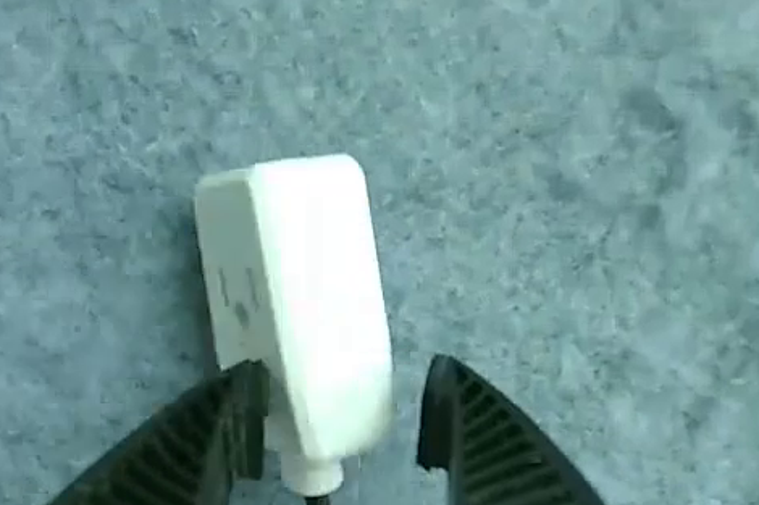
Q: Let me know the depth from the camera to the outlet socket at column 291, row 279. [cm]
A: ~11.1 cm
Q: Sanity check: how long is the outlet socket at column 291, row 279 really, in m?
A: ~0.054 m
